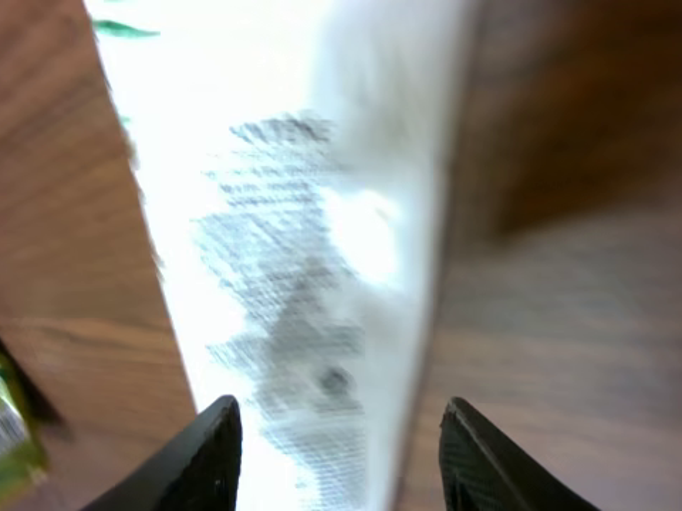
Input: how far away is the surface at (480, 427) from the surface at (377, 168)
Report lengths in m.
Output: About 0.063 m, straight-line.
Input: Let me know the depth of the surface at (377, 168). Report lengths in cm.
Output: That's 11.3 cm.
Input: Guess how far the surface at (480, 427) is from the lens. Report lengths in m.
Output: It's 0.077 m away.
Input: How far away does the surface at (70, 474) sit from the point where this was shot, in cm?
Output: The depth is 30.8 cm.
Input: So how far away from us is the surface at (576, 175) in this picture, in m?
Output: I'd say 0.096 m.
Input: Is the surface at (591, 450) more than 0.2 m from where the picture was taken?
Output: no
